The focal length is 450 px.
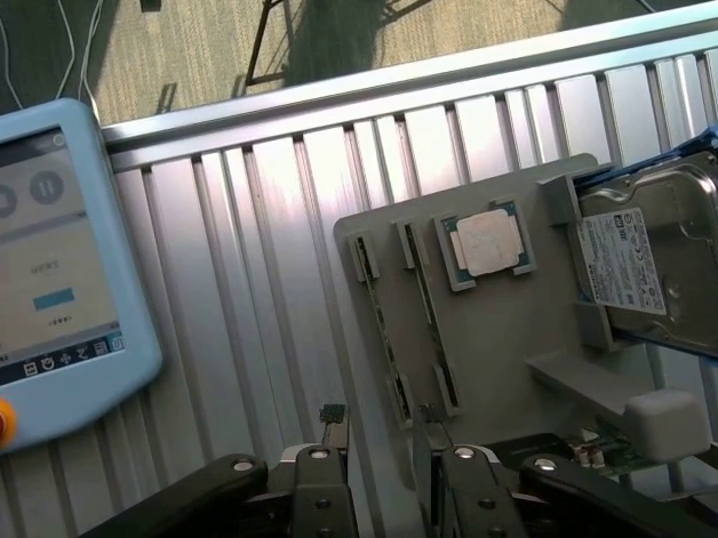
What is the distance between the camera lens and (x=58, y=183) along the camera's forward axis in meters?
0.316

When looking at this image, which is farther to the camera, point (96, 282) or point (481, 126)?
point (481, 126)

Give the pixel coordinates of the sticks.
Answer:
(381, 324)

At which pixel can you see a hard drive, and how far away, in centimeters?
[643, 262], 25.4 centimeters

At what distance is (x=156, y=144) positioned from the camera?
347 mm

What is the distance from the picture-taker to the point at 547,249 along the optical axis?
34.1cm

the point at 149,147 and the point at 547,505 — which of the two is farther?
the point at 149,147

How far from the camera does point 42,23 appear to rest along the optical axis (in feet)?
3.896

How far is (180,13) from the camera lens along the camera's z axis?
3.867ft

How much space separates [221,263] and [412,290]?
148 mm

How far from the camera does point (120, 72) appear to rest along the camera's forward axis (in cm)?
118.0

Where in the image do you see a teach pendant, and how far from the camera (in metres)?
(48, 270), 0.316 metres

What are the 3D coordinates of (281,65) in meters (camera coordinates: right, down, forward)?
(-0.202, -0.532, 1.177)

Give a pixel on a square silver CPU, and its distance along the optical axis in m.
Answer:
[487,243], 0.328 m

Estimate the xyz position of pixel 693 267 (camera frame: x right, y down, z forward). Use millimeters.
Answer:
(164, -1, 219)

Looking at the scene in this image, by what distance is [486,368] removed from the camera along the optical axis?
341mm

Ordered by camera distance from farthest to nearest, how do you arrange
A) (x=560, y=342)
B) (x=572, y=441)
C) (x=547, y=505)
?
(x=560, y=342)
(x=572, y=441)
(x=547, y=505)

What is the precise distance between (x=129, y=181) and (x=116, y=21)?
3.687 feet

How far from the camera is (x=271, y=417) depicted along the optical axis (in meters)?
0.348

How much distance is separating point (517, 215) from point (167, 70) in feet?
3.795

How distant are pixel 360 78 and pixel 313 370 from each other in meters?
0.229
